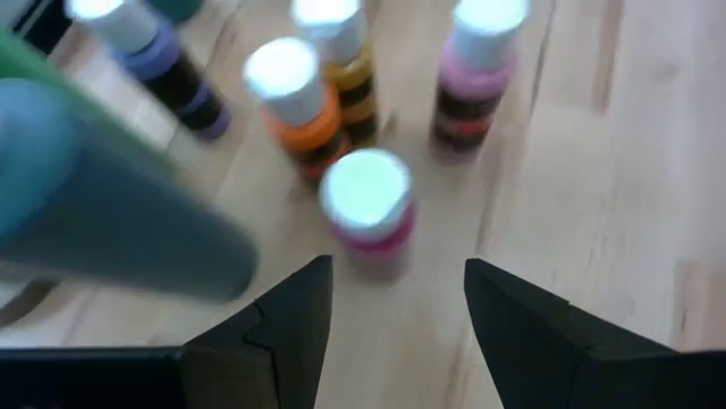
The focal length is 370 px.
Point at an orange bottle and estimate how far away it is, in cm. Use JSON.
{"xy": [296, 97], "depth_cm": 13.6}
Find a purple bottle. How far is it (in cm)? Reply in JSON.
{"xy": [137, 33], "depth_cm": 16.8}
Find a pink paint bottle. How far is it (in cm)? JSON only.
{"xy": [478, 58], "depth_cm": 14.5}
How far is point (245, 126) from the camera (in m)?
0.25
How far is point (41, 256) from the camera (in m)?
0.09
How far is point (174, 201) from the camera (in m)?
0.14
